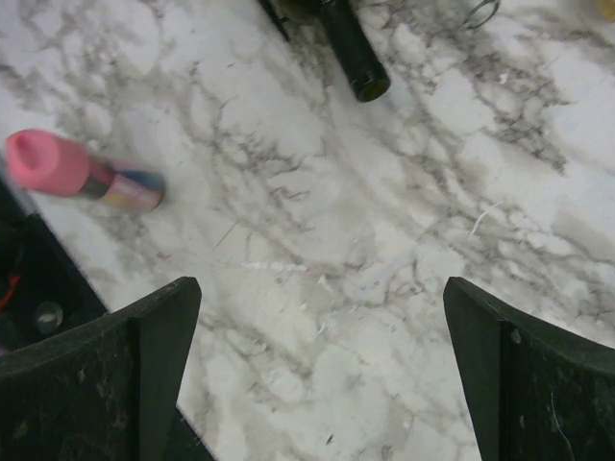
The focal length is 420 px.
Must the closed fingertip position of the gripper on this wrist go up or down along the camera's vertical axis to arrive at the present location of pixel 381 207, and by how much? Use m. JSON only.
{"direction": "up", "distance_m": 0.039}

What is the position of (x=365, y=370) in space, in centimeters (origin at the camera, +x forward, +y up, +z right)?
(34.0, -11.5, 4.8)

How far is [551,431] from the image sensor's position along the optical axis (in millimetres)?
74

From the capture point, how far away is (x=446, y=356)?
1.061ft

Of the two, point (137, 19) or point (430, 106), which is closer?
point (430, 106)

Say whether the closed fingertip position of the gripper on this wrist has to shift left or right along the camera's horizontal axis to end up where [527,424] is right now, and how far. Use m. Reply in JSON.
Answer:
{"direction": "right", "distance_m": 0.040}

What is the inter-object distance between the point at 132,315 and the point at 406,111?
11.76 inches

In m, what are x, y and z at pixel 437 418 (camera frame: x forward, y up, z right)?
(0.322, -0.149, 0.103)

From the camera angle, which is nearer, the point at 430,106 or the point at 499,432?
the point at 499,432

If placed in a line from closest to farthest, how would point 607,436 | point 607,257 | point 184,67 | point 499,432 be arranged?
1. point 607,436
2. point 499,432
3. point 607,257
4. point 184,67

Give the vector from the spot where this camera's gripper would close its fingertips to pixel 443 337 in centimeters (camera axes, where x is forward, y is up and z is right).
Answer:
(17.6, -6.6, 10.3)

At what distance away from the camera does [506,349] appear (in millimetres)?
93

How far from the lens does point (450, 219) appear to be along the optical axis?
1.087 feet

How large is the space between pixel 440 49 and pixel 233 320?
294 mm

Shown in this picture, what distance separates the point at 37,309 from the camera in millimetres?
424

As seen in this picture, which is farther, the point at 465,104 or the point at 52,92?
the point at 52,92

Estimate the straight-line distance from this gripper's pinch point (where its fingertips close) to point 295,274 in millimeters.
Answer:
215

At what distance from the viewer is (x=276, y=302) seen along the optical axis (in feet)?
1.20

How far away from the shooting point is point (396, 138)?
0.35 m

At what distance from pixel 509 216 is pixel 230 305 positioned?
0.25m

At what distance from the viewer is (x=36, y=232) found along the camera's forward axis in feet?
1.43

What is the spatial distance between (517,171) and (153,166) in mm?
326

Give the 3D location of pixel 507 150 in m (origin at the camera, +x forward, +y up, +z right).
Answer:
(0.323, 0.064, 0.161)

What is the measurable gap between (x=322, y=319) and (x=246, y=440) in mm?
125

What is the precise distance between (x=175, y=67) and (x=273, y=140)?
0.419 feet

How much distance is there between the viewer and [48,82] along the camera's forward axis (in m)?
0.45

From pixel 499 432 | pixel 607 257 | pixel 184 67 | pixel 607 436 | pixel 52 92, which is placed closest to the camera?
pixel 607 436
